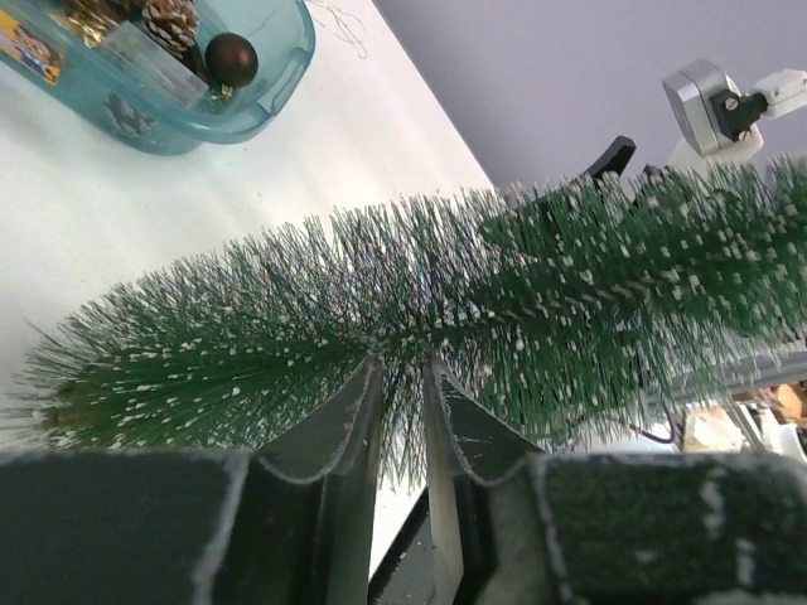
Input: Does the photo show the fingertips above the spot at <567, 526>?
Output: Yes.
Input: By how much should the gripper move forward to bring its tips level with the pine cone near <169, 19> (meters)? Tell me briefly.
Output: 0.373 metres in the pointing direction.
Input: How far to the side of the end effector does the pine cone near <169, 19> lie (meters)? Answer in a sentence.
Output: It comes to 0.204 metres to the left.
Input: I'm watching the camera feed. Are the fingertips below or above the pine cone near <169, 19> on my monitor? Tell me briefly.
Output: In the image, the fingertips are below the pine cone near <169, 19>.
